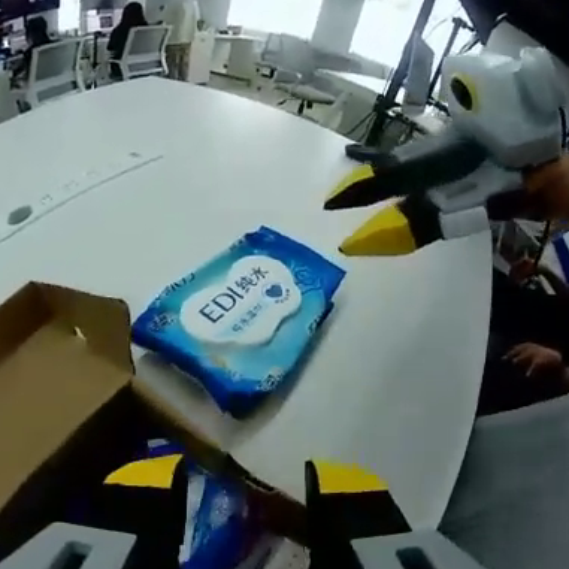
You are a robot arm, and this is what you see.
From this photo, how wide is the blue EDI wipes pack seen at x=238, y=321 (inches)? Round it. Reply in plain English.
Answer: The breadth of the blue EDI wipes pack seen at x=238, y=321 is about 4 in.
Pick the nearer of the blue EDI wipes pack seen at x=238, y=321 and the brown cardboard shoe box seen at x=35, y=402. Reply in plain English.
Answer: Between the brown cardboard shoe box seen at x=35, y=402 and the blue EDI wipes pack seen at x=238, y=321, the nearer to the camera turns out to be the brown cardboard shoe box.
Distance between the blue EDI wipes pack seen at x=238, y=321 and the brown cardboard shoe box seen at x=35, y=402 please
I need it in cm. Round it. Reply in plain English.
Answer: Between the blue EDI wipes pack seen at x=238, y=321 and the brown cardboard shoe box seen at x=35, y=402, the distance is 16 cm.
